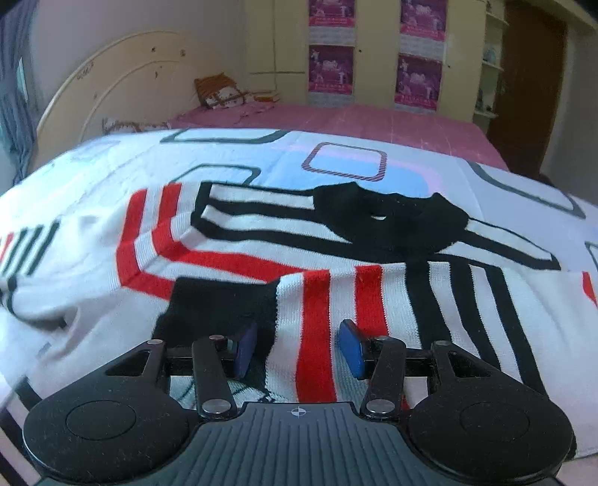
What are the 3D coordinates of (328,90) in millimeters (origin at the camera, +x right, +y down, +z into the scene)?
(257, -1455, 2094)

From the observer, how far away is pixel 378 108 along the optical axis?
158.1 cm

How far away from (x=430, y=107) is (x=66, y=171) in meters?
2.497

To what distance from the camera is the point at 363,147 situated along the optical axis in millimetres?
397

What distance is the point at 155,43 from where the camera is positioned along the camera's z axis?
3.426 feet

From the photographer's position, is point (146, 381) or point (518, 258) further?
point (518, 258)

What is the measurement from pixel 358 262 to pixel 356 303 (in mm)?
48

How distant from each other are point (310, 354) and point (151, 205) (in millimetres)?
220

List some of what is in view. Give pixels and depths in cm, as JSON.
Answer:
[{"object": "white bedsheet", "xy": [348, 168], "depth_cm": 33.7}, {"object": "pink cover", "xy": [359, 120], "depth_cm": 132.5}, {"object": "curved headboard", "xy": [112, 94], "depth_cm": 93.4}, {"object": "black collar", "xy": [389, 221], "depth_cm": 24.0}, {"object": "small white sweater", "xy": [262, 239], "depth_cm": 22.9}]

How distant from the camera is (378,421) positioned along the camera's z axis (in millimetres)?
53

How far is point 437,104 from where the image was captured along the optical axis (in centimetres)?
190.9

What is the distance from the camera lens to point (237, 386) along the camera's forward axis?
0.138 metres

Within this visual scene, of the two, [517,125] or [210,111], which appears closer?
[210,111]

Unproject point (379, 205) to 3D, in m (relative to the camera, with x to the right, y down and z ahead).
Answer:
(0.078, -0.052, 0.259)

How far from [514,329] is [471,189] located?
22.2 cm

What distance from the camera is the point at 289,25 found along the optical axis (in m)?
1.747

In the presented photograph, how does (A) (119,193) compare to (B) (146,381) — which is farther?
(A) (119,193)

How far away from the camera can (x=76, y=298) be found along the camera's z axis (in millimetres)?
162
